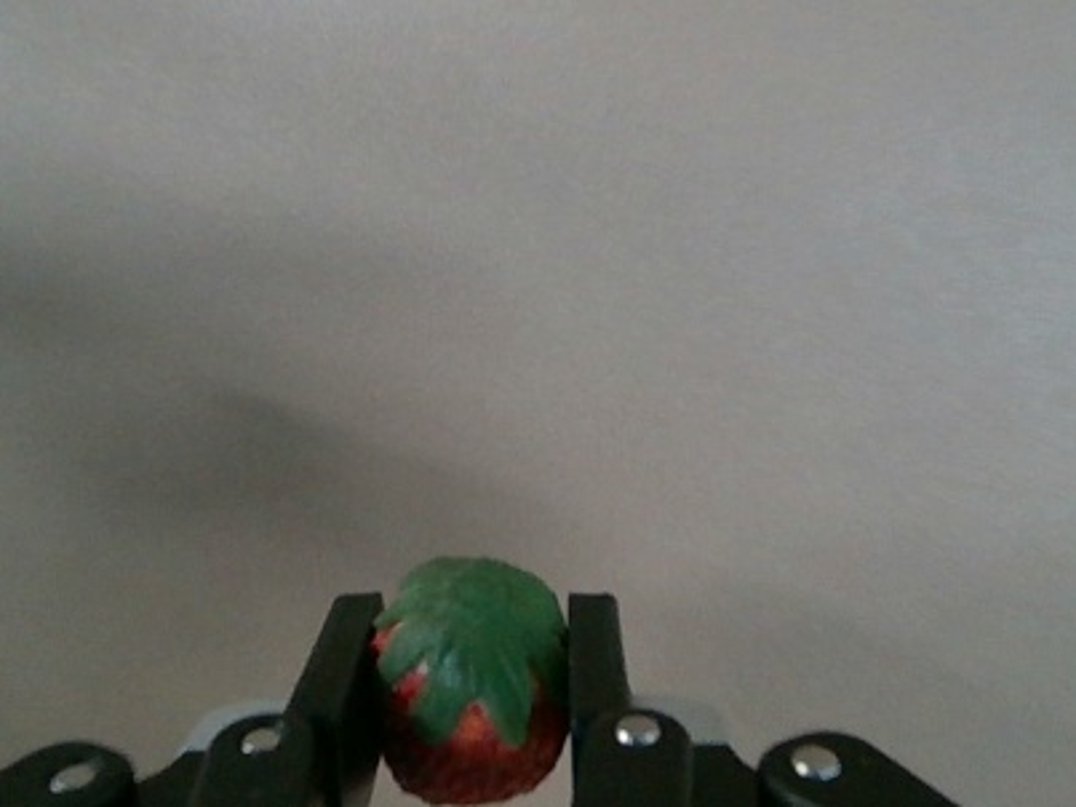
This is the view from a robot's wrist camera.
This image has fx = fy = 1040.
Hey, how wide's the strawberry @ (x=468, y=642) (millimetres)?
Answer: About 24 mm.
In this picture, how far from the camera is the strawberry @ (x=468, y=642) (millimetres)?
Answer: About 135 mm.
